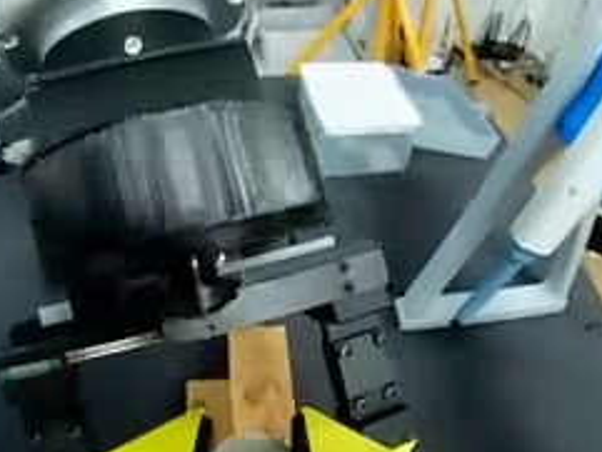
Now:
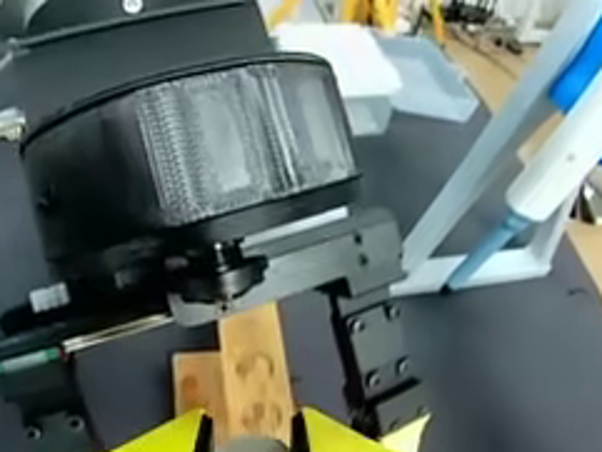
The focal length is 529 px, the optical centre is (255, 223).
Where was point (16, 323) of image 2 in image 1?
[24, 336]
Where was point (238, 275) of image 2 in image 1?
[211, 292]
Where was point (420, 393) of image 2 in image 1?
[407, 419]
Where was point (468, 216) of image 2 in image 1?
[480, 251]
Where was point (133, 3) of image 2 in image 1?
[134, 45]
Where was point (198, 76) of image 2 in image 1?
[165, 111]
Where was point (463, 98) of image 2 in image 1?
[485, 135]
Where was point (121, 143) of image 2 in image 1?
[97, 171]
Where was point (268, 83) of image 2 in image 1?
[226, 117]
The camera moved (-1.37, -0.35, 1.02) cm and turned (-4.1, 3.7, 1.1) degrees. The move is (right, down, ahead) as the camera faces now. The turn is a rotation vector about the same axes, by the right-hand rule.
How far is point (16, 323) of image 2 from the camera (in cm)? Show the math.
In image 1: (24, 336)
Lens distortion: too large to triangulate
Depth: about 15.2 cm
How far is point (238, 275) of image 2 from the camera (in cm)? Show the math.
In image 1: (211, 292)
Lens distortion: small
Without the rotation = (211, 292) rotated by (4.1, -3.7, -1.1) degrees = (178, 255)
Disparity in x = 178 - 238 = -60 px
Pixels from centre = 178 - 255 = -77 px
Depth = (focal length * move right - pixels from centre * move ahead) / disparity = (529 * (-1.37) - (-77) * 1.02) / (-60) = (-724.73 - (-78.54)) / (-60) = -646.19 / (-60) = 10.8 cm
